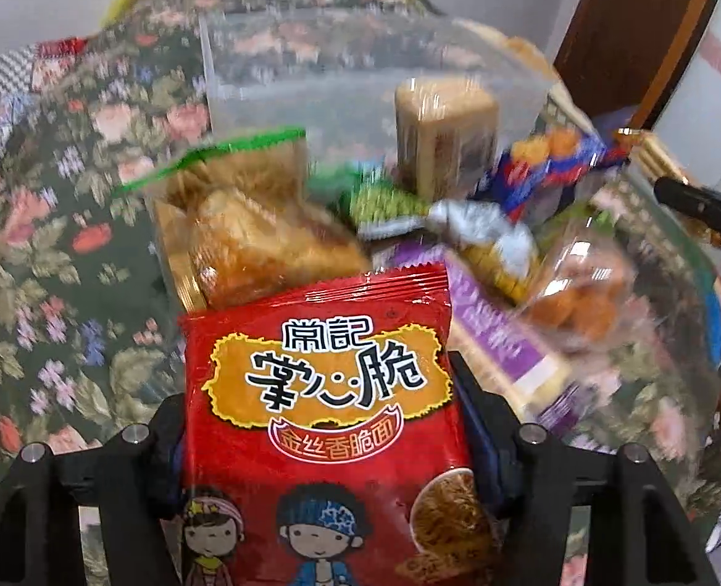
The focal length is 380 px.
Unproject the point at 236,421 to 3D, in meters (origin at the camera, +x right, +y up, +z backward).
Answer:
(-0.029, -0.031, -0.082)

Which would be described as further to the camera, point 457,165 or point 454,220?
point 457,165

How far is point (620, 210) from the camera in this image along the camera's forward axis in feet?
0.89

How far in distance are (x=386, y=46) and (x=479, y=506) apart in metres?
0.38

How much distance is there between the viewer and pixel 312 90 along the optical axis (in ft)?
0.58

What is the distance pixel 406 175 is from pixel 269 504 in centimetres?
19.2

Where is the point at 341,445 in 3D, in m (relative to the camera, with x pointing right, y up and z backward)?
(-0.004, -0.035, -0.081)

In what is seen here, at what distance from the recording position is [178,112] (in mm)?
274

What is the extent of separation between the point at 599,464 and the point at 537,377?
0.07m

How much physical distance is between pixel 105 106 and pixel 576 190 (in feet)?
1.20

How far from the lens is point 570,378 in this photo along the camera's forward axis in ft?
0.46

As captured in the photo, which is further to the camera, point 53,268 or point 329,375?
point 53,268

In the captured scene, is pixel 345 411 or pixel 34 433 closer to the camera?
pixel 345 411

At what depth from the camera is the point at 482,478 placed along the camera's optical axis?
0.241 ft

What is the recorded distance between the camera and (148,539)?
47mm

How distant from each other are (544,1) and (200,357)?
2.39 meters

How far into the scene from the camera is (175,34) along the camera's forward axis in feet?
1.02

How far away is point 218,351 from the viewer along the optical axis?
9.4 cm

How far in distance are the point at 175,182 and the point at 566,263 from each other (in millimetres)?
166

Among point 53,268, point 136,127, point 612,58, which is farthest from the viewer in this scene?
point 612,58

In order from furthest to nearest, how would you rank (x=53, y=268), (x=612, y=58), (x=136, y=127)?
1. (x=612, y=58)
2. (x=136, y=127)
3. (x=53, y=268)

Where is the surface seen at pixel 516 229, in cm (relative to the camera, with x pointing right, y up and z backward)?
(7.9, 3.1, -17.7)

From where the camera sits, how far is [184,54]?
301mm
